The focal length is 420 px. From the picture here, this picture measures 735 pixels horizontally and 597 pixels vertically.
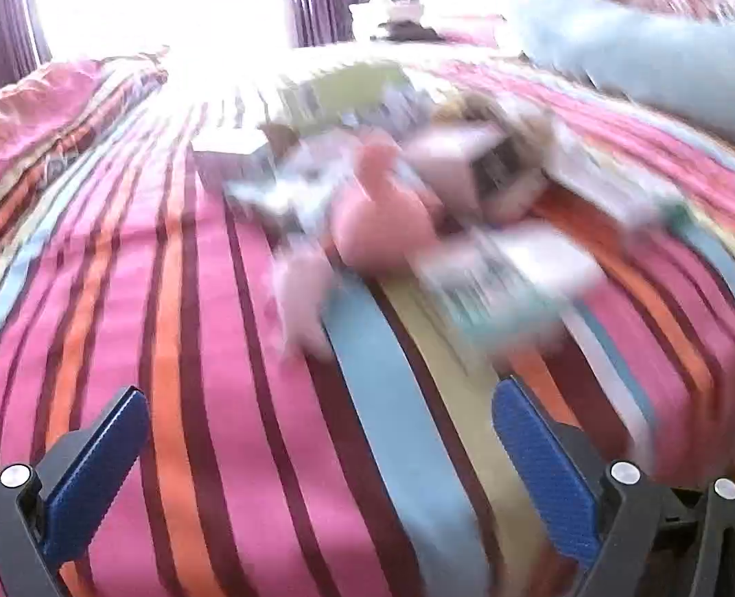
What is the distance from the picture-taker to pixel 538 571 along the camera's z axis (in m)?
0.138

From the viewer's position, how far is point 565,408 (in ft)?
0.584

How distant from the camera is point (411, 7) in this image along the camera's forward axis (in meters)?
1.512

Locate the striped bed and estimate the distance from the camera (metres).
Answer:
[197,377], 0.200 metres

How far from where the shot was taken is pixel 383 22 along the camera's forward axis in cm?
129.6

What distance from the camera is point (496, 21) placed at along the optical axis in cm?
101.6

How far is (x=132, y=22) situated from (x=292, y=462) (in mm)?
3041

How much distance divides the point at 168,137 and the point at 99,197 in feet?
0.660

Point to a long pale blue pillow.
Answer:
(698, 61)

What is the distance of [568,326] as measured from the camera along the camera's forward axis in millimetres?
207

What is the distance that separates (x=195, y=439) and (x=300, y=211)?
0.180 metres

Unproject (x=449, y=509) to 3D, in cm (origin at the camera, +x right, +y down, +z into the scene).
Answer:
(3.4, 8.4, 15.3)

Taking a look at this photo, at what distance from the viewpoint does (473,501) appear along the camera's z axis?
154mm

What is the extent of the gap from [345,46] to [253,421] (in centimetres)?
147.0

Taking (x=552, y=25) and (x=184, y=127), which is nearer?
(x=184, y=127)

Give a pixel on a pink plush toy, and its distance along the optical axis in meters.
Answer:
(375, 226), 0.227 meters

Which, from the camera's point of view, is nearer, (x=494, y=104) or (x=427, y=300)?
(x=427, y=300)

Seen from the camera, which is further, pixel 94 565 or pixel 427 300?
pixel 427 300

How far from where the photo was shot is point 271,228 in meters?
0.310

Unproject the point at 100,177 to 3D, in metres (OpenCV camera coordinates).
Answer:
(-0.349, -0.158, 0.460)
